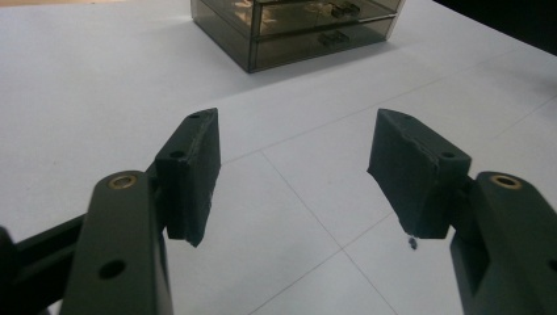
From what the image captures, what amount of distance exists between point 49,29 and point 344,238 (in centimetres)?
34.2

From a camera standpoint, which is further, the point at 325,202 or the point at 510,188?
the point at 325,202

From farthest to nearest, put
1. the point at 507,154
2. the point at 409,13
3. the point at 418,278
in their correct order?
1. the point at 409,13
2. the point at 507,154
3. the point at 418,278

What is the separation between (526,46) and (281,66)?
1.471ft

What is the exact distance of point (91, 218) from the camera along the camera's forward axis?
0.06 meters

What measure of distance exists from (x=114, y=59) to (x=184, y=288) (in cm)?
22.7

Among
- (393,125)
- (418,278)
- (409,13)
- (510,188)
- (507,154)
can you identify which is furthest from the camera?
(409,13)

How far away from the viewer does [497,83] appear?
0.36 meters

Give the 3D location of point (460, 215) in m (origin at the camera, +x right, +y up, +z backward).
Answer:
(0.050, -0.016, -0.076)

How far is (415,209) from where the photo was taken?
86mm

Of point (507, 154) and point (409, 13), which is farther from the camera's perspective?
point (409, 13)

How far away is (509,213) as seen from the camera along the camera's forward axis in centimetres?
6.3

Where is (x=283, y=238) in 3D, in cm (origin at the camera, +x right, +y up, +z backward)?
(0.4, -4.8, -16.8)

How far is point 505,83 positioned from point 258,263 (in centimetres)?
40.2

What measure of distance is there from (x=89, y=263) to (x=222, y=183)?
0.14m

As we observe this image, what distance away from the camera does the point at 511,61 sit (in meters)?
0.42

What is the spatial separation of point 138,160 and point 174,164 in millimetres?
131

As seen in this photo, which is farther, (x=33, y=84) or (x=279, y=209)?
(x=33, y=84)

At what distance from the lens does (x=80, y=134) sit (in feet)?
0.65

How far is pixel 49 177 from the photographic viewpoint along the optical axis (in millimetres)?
171

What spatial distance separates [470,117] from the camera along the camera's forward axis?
29.6 cm

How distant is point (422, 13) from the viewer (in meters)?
0.51

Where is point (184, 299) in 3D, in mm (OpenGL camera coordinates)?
(-45, -70, -138)
